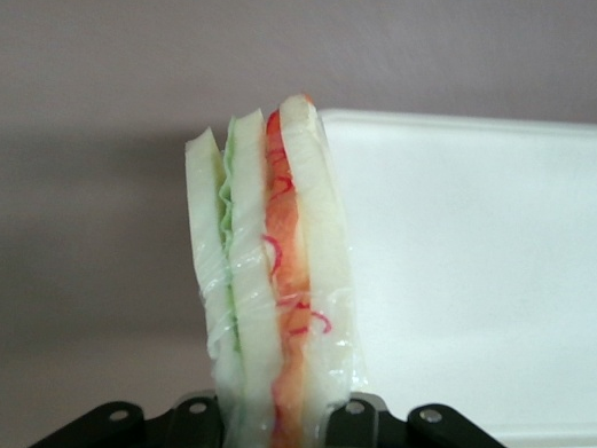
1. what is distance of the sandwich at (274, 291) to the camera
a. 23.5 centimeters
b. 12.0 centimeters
b
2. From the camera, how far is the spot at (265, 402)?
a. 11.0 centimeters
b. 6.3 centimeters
a
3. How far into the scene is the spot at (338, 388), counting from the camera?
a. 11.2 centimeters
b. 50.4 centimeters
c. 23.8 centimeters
a
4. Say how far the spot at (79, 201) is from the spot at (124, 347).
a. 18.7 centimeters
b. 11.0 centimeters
b
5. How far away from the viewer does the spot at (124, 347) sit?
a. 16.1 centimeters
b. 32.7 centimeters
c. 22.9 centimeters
b
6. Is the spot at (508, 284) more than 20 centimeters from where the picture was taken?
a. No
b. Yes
b
